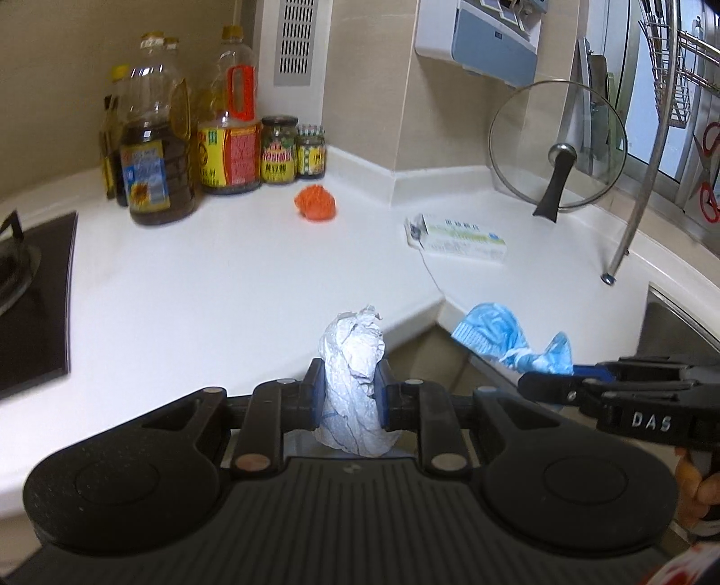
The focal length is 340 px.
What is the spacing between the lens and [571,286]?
0.43 meters

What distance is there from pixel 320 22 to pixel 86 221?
22.42 inches

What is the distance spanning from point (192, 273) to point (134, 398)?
0.17 metres

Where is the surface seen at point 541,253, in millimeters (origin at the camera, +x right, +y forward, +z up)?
(319, 498, 54)

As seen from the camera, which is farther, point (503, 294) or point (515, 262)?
point (515, 262)

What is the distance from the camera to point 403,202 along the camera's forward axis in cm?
56.5

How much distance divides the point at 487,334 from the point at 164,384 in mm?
246

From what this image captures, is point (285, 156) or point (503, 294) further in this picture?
point (285, 156)

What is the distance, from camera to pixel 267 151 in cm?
55.0

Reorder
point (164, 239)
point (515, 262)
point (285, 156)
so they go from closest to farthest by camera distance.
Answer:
point (164, 239) < point (515, 262) < point (285, 156)

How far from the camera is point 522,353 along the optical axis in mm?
190

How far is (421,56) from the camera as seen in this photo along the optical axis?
429 millimetres

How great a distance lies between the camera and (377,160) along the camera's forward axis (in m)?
0.55

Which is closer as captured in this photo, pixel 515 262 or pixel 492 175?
pixel 515 262

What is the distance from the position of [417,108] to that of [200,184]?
406 mm

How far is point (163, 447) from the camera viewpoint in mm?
59

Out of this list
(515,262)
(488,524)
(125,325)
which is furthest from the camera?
(515,262)

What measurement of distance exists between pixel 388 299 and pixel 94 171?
62.5 cm

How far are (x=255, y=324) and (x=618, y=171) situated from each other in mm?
805

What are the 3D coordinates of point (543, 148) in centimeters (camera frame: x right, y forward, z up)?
(49.6, 71.4, 35.5)

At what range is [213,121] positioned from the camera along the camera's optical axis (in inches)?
18.13

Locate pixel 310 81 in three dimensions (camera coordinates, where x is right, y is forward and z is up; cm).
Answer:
(-8.3, 57.8, 40.8)

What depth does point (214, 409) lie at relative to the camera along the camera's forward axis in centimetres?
8.2
